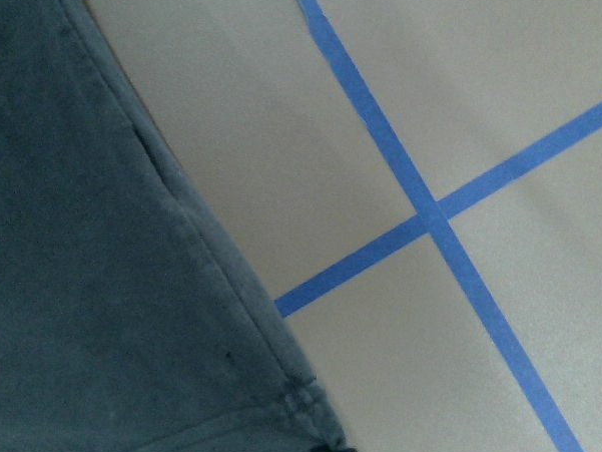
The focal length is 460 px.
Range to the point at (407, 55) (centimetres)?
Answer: 21.0
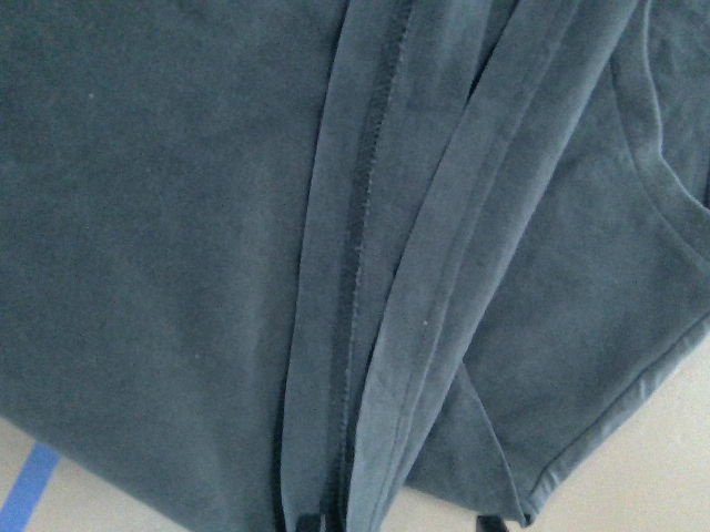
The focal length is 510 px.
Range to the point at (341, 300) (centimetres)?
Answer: 18.6
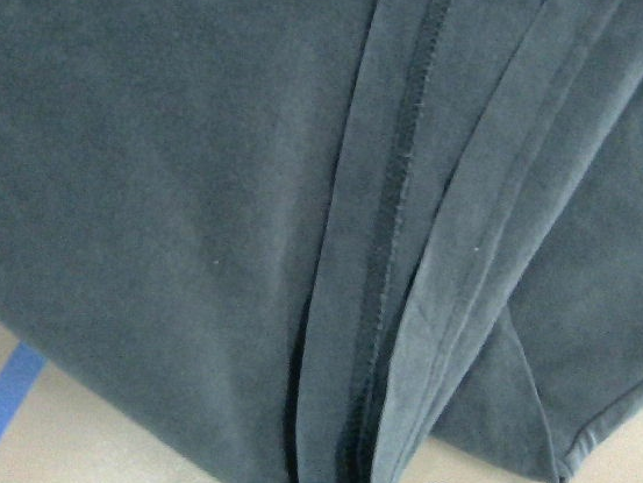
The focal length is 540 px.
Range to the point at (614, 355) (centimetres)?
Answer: 19.9
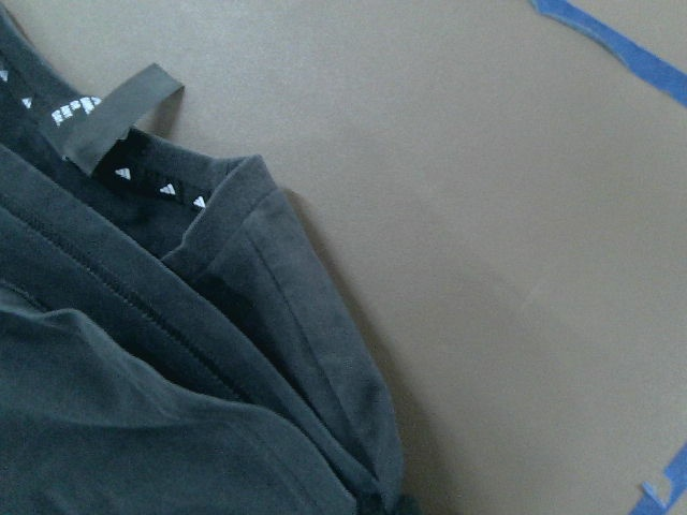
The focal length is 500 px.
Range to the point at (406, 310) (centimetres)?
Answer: 19.8
